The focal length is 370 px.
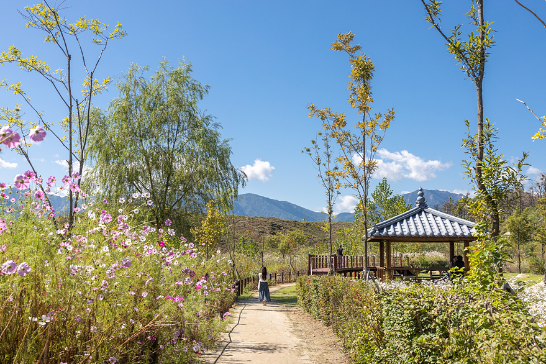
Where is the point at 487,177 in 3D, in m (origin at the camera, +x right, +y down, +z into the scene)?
(2.32, -0.04, 4.07)

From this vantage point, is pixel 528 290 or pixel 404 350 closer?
pixel 404 350

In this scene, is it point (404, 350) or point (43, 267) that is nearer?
point (43, 267)

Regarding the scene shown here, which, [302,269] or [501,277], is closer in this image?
[501,277]

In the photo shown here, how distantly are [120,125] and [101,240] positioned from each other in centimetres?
980

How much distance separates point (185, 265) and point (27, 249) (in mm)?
2838

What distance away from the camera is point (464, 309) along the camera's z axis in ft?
9.44

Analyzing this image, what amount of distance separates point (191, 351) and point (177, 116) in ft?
29.7

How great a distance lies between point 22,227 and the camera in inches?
117

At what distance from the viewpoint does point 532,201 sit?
212 feet

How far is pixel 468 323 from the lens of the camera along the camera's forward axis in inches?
104

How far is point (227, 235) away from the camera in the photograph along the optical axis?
16.2 meters

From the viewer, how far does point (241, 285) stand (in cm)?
1561

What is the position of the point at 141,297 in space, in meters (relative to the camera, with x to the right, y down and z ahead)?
(-1.31, 1.15, 3.64)

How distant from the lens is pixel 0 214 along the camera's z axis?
311 centimetres

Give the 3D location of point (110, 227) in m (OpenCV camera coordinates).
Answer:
(-1.83, 0.51, 4.12)

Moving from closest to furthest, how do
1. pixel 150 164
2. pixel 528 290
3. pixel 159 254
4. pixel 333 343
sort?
pixel 159 254, pixel 333 343, pixel 528 290, pixel 150 164

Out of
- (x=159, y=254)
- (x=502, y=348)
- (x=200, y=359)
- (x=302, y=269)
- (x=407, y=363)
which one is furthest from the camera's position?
(x=302, y=269)

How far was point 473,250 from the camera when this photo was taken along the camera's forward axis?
392 centimetres

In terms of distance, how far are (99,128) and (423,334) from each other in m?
12.0

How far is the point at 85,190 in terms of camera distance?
11.9 metres

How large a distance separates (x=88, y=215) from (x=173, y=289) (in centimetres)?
131

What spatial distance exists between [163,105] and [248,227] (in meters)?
43.9
